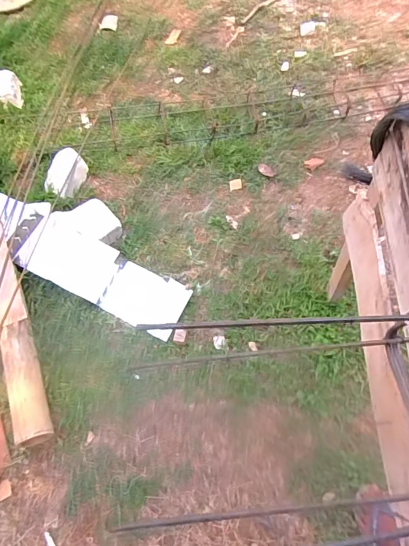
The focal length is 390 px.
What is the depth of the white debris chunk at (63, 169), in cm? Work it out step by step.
Edge pixels: (74, 150), (56, 195)
Physical size ≈ 19.6 cm
Apparent size = √((74 − 56)² + (195 − 150)²) = 48 px
Distance from the camera = focal length × physical size / apparent size = 390 × 19.6 / 48 = 159.3 cm
